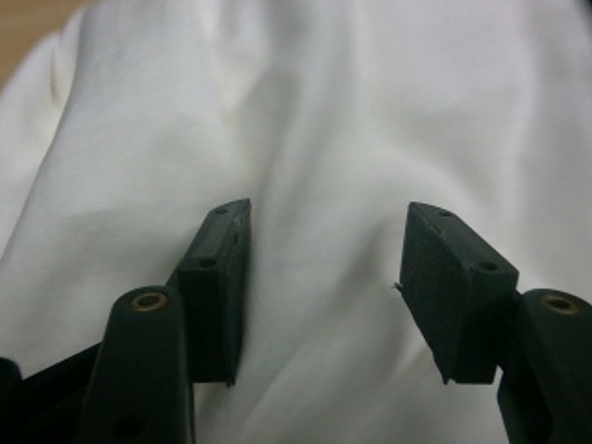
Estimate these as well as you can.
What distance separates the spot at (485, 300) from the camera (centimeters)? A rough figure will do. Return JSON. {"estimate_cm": 7}
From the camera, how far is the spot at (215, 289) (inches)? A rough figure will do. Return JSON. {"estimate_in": 3}
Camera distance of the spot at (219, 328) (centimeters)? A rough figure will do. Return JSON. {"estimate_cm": 8}
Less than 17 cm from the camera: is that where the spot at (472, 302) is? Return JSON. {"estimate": true}
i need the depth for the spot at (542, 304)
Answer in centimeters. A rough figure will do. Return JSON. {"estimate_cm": 7}
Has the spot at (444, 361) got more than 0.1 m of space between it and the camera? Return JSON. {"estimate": false}
